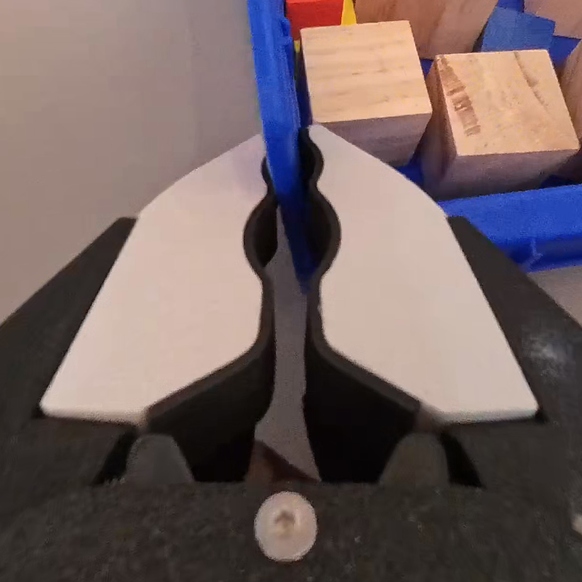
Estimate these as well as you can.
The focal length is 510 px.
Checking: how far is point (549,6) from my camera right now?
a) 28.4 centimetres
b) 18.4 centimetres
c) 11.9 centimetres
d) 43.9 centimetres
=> b
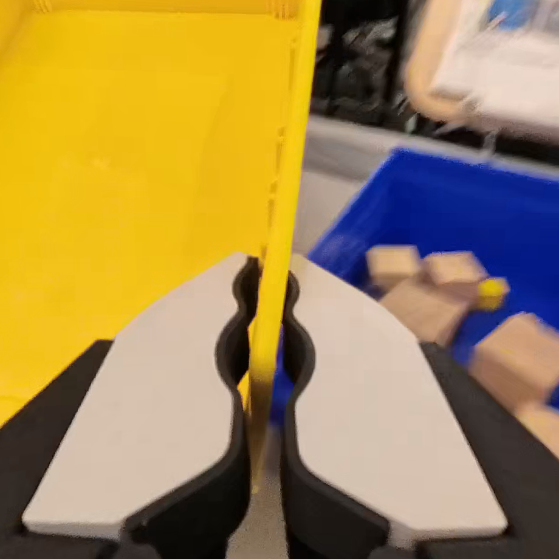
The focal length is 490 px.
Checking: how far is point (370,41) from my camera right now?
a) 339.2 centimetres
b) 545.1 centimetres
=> a
